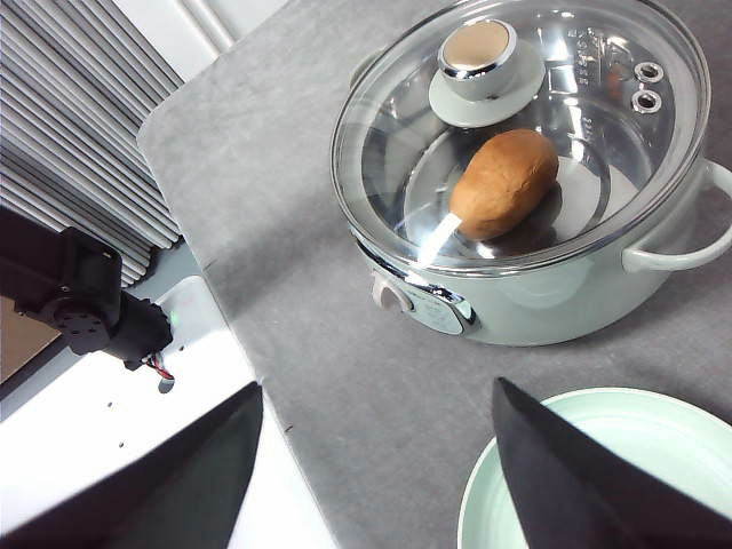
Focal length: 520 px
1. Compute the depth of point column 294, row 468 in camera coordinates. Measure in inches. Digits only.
17.0
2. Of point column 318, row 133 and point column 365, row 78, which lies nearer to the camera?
point column 365, row 78
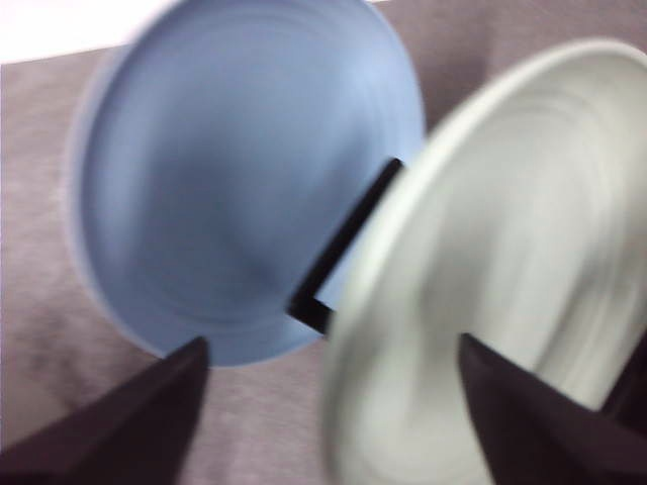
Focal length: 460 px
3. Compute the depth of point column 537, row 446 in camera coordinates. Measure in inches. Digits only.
3.4
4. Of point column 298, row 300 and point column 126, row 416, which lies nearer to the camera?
point column 126, row 416
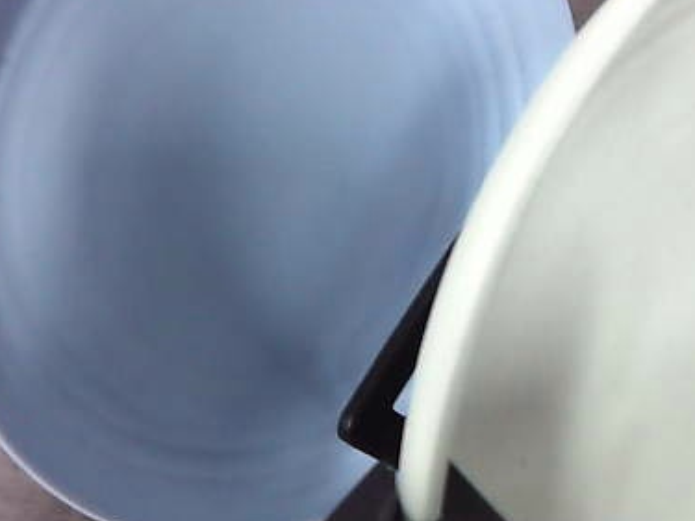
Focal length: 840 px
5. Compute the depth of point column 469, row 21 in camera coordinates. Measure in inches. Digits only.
10.2
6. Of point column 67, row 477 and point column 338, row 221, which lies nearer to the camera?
point column 67, row 477
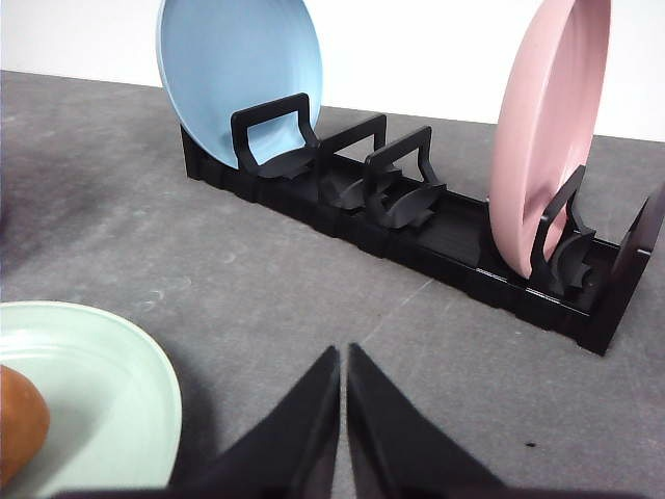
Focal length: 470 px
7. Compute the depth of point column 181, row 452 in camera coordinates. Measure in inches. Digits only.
9.0
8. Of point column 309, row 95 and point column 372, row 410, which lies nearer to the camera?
point column 372, row 410
